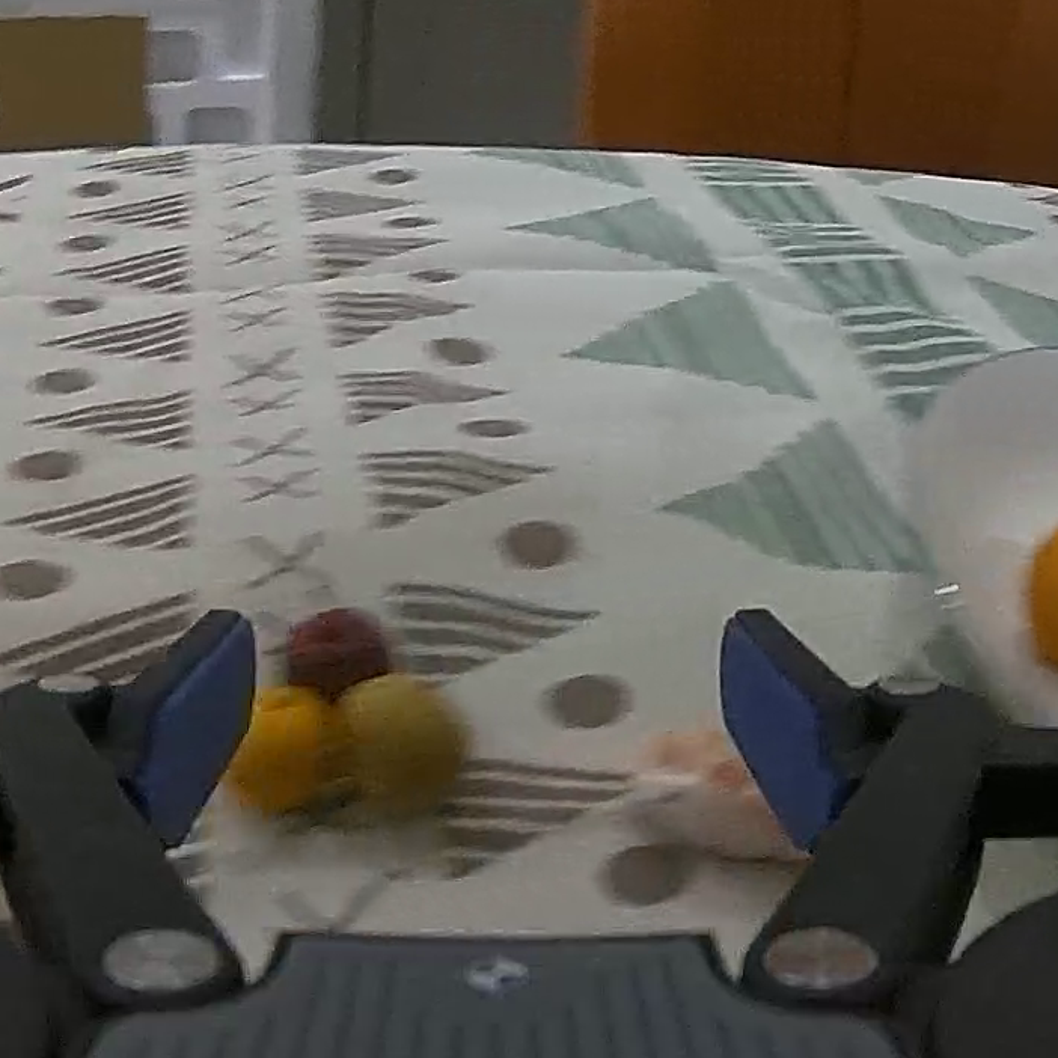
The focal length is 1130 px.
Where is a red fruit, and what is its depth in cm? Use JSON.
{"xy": [339, 648], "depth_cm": 23.3}
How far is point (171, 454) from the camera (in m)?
0.307
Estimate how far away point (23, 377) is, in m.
0.332
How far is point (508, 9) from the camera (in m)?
1.686
